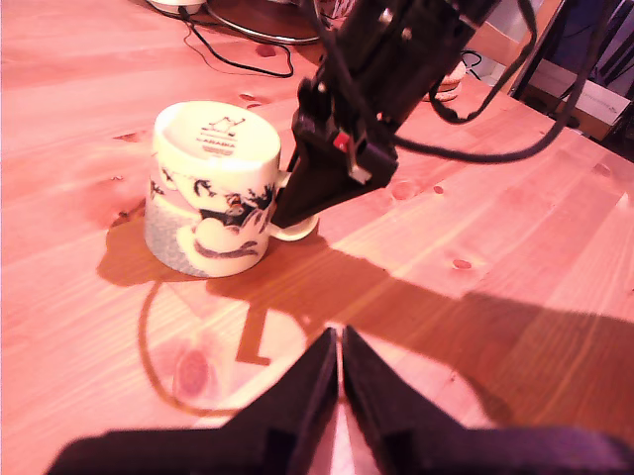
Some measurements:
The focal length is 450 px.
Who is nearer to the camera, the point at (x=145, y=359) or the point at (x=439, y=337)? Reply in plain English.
Going with the point at (x=145, y=359).

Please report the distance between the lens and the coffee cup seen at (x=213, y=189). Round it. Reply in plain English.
Around 0.25 m.

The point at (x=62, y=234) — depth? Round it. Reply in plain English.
It's roughly 0.28 m from the lens.

